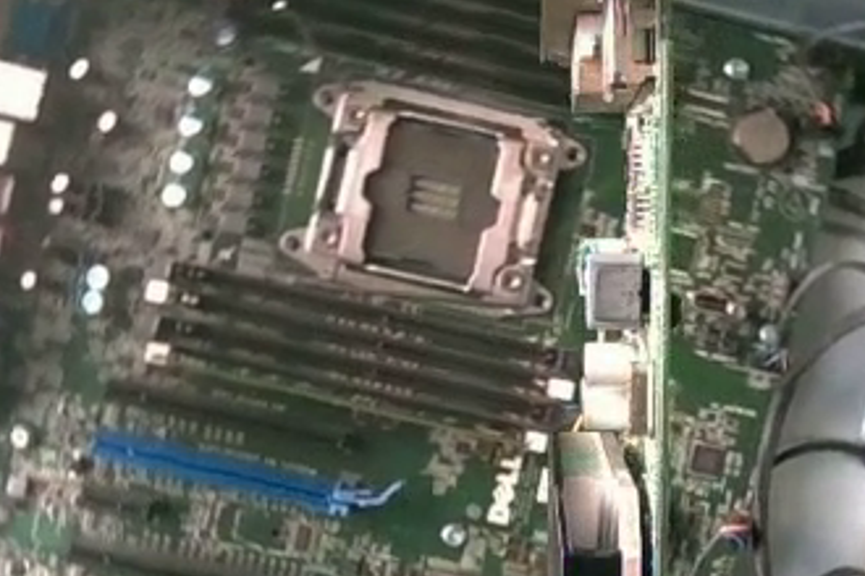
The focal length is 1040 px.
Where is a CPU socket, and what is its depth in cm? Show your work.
Position in the image: (433, 202)
Endpoints: (320, 173), (545, 223)
Size in the image = √((545 − 320)² + (223 − 173)²) = 230 px
Real size ≈ 8.5 cm
Distance from the camera = focal length × real size ÷ size in the image = 1040 × 8.5 ÷ 230 = 38.4 cm
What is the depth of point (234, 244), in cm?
38.3
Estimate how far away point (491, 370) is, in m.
0.383
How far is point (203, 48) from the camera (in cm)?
38.2
